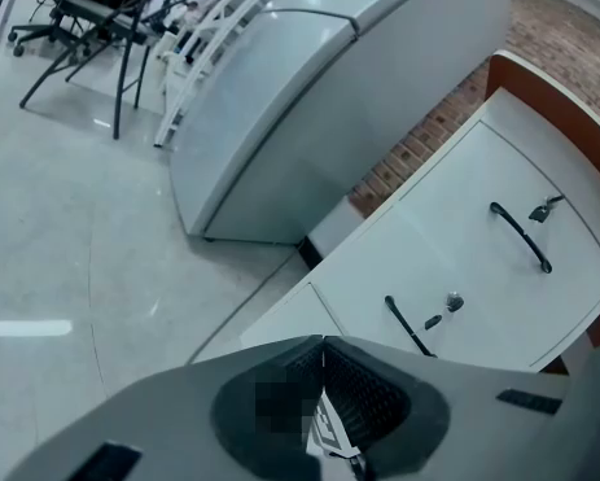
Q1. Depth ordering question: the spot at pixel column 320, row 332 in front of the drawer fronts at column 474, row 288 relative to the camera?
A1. no

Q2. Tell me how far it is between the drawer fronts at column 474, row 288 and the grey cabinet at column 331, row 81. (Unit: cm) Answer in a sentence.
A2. The segment joining the drawer fronts at column 474, row 288 and the grey cabinet at column 331, row 81 has a length of 47.1 cm.

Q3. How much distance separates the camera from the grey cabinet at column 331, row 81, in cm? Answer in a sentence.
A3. The camera sees the grey cabinet at column 331, row 81 at a depth of 35.5 cm.

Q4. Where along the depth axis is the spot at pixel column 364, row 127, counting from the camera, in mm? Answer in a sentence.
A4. The spot at pixel column 364, row 127 is at a depth of 528 mm.

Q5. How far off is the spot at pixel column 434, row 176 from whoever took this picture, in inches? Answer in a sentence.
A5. The range from the camera to the spot at pixel column 434, row 176 is 8.8 in.

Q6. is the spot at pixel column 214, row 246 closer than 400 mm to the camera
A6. no

